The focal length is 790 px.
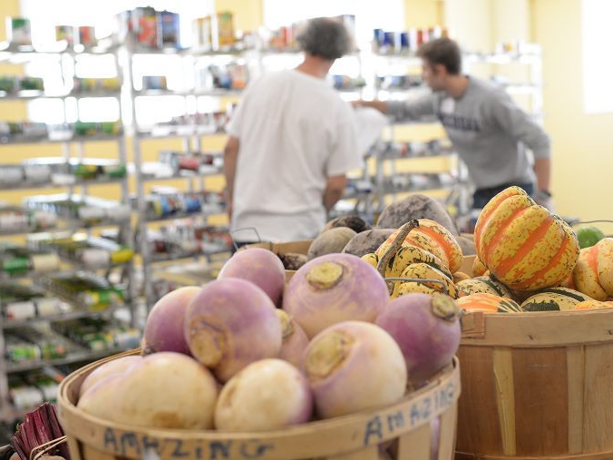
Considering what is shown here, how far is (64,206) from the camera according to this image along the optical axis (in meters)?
4.96

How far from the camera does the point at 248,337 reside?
90cm

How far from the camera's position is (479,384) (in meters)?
1.21

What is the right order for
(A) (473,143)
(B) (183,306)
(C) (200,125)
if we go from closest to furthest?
(B) (183,306)
(A) (473,143)
(C) (200,125)

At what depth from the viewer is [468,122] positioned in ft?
14.3

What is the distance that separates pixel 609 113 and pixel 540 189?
6.38 meters

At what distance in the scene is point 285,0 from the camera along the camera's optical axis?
9.27 metres

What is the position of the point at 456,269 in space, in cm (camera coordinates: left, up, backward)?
(-30, -8, -156)

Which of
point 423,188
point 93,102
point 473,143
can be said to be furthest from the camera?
point 93,102

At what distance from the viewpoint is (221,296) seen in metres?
0.91

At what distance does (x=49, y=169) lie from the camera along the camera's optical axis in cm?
478

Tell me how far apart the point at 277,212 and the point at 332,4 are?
6909 mm

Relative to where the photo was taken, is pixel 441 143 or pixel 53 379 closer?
pixel 53 379

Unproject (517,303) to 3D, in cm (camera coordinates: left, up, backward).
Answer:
(-38, -13, -142)

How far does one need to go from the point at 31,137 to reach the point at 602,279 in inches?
156

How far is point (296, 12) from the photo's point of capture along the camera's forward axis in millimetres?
9368

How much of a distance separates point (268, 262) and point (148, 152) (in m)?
7.45

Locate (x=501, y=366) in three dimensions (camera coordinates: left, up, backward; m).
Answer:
(-0.30, -0.21, -1.19)

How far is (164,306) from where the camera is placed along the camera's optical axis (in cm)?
104

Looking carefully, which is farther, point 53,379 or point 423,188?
point 423,188

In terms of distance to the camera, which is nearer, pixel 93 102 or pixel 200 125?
pixel 200 125

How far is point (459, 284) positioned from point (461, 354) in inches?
10.4

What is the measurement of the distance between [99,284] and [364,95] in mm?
2818
